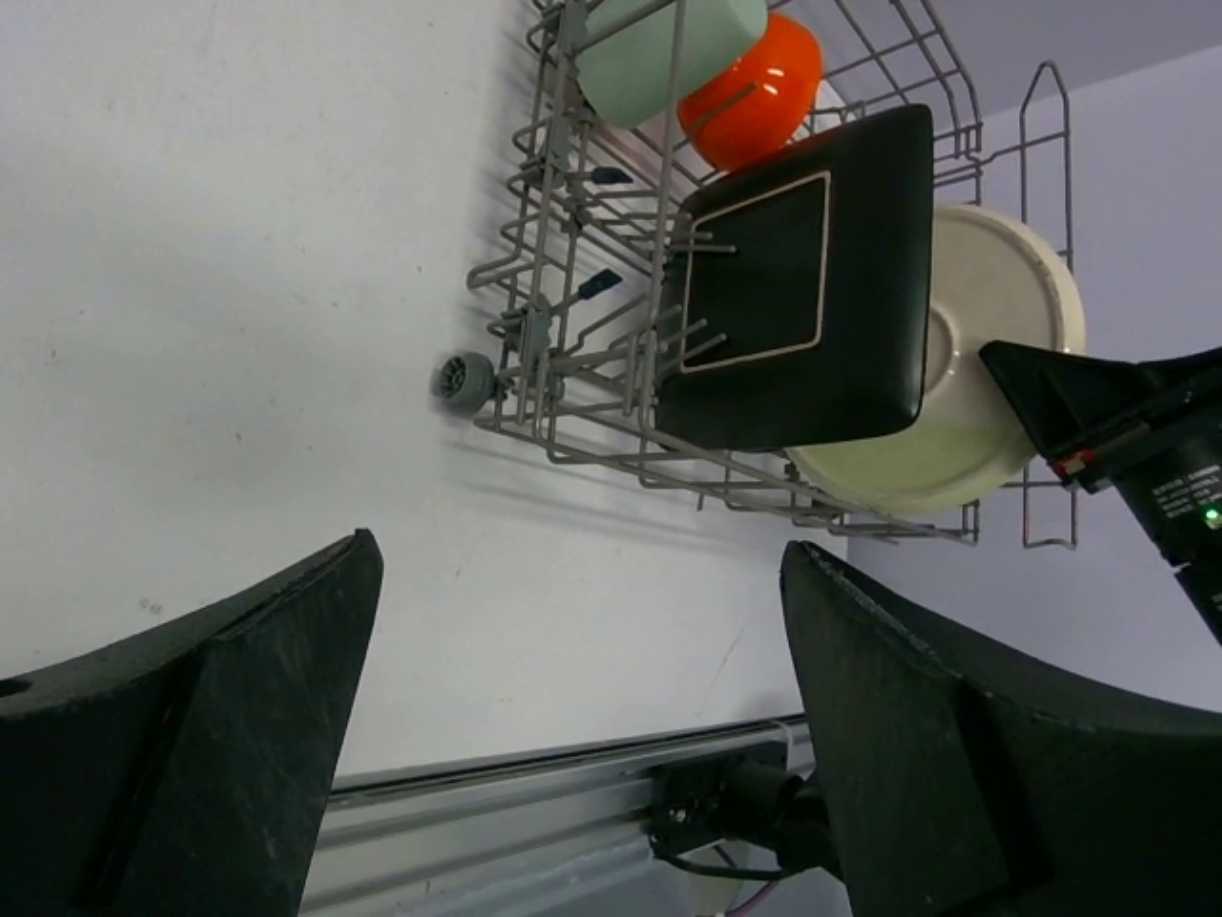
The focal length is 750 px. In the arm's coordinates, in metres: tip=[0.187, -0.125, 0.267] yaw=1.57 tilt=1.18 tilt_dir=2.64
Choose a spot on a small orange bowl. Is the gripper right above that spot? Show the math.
Small orange bowl: pixel (749, 109)
Where the gripper would land: (138, 524)
Gap right in the picture: about 0.320 m
Gap up in the picture: about 0.280 m
Picture right, in the arm's axes = (cos(yaw), sin(yaw)) = (cos(1.57), sin(1.57)) = (0.001, 1.000)
Picture up, in the arm's axes = (-sin(yaw), cos(yaw)) = (-1.000, 0.001)
Move = gap right * picture right + gap up * picture up = 0.320 * (0.001, 1.000) + 0.280 * (-1.000, 0.001) = (-0.280, 0.320) m
New position = tip + move = (0.187, -0.125) + (-0.280, 0.320) = (-0.093, 0.195) m
Distance to move = sqrt((-0.280)^2 + 0.320^2) = 0.425 m
Lined up (within 0.02 m)? 0.425 >= 0.02, so no
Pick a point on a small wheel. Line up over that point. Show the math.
Small wheel: pixel (468, 373)
Where the gripper would land: (138, 524)
Gap right in the picture: about 0.146 m
Gap up in the picture: about 0.082 m
Picture right, in the arm's axes = (cos(yaw), sin(yaw)) = (cos(1.57), sin(1.57)) = (0.001, 1.000)
Picture up, in the arm's axes = (-sin(yaw), cos(yaw)) = (-1.000, 0.001)
Move = gap right * picture right + gap up * picture up = 0.146 * (0.001, 1.000) + 0.082 * (-1.000, 0.001) = (-0.082, 0.146) m
New position = tip + move = (0.187, -0.125) + (-0.082, 0.146) = (0.105, 0.021) m
Distance to move = sqrt((-0.082)^2 + 0.146^2) = 0.167 m
Lined up before the move (within 0.02 m)? 0.167 >= 0.02, so no
